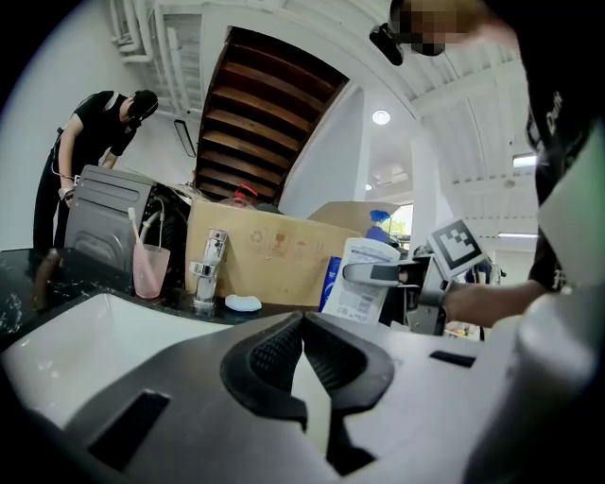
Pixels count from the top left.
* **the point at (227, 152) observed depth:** 164.0 cm
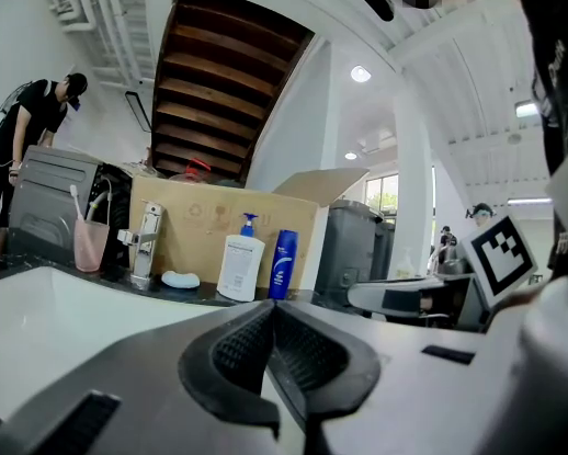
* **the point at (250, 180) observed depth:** 227.9 cm
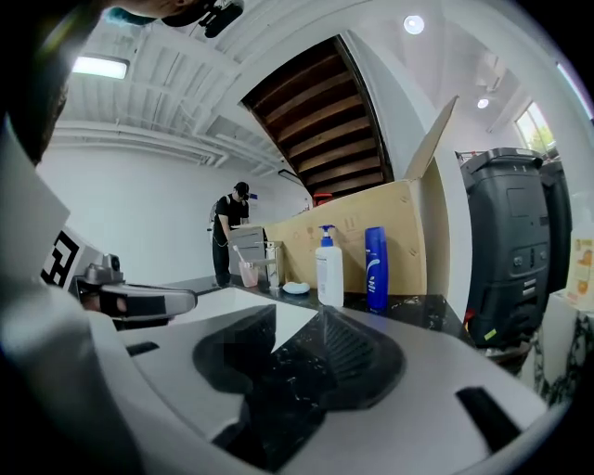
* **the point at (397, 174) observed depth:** 152.0 cm
